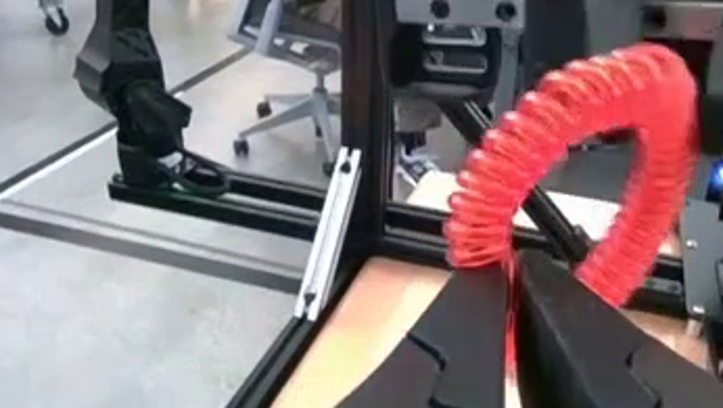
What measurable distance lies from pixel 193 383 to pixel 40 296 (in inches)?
22.56

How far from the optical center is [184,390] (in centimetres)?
163.1

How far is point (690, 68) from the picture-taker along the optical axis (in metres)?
0.169

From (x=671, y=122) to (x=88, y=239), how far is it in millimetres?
2258

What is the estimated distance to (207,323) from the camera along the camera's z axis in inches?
72.21

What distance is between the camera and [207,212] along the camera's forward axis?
717 millimetres

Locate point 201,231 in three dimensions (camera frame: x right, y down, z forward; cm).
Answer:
(-49.0, 8.1, 220.9)

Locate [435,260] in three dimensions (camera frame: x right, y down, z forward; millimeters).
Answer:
(71, 53, 641)

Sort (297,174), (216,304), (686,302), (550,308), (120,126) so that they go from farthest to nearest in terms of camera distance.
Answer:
(297,174) → (216,304) → (120,126) → (686,302) → (550,308)

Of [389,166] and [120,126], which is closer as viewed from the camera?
[389,166]

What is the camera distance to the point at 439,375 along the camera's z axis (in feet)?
0.217

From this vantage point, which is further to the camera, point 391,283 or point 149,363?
point 149,363

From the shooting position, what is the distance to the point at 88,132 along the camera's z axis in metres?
2.822

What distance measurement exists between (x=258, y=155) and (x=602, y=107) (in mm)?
2558

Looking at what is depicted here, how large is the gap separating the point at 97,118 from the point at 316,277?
8.562ft

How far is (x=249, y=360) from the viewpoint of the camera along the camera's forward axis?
1715mm

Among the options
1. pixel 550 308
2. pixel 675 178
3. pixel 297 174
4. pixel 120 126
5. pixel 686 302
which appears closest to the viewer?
pixel 550 308

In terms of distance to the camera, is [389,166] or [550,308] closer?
[550,308]

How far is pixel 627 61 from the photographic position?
0.311 feet

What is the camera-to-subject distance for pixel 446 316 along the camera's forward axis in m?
0.080

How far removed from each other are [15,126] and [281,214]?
2.552m

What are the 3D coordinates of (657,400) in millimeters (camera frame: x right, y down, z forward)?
(27, 18, 59)

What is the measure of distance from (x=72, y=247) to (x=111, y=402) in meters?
0.685
